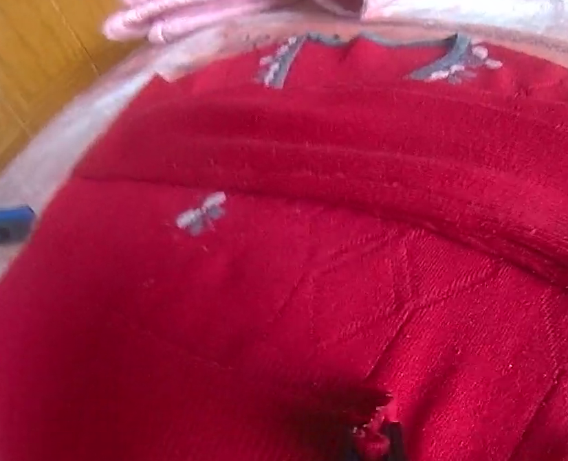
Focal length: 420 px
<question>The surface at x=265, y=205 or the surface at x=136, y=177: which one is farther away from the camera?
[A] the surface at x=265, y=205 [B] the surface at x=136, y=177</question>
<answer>B</answer>
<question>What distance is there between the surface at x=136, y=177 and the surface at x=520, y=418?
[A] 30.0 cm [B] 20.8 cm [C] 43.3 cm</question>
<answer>A</answer>
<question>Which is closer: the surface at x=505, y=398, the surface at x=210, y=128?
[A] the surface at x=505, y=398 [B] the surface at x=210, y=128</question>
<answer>A</answer>
